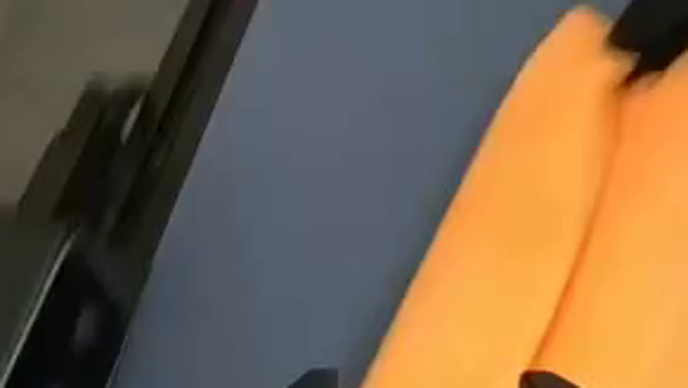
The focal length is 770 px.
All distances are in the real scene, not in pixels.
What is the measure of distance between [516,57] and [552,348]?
106 mm

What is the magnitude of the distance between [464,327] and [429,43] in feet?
0.35

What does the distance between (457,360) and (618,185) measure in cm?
7.2

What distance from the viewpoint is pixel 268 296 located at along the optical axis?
20.1cm

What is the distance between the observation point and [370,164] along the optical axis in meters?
0.23

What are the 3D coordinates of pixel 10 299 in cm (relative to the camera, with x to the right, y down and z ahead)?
(-6.1, 1.9, 13.9)

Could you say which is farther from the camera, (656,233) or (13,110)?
(13,110)

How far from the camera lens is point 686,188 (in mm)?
212

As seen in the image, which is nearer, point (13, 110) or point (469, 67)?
point (469, 67)

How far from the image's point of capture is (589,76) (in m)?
0.23

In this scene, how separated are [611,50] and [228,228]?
0.12 metres

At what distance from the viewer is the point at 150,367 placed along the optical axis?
188 millimetres

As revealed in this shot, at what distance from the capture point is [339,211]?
0.714ft

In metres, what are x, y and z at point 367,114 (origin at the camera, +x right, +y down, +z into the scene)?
(0.007, -0.023, 0.237)

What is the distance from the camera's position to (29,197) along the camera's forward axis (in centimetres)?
16.5

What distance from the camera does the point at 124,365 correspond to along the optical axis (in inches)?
7.40

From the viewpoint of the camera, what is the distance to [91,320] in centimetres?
16.1

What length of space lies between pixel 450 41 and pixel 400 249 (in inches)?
3.15

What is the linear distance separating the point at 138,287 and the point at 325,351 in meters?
0.05

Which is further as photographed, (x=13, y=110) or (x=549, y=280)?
(x=13, y=110)

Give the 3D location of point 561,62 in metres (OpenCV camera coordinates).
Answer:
(0.064, -0.038, 0.231)
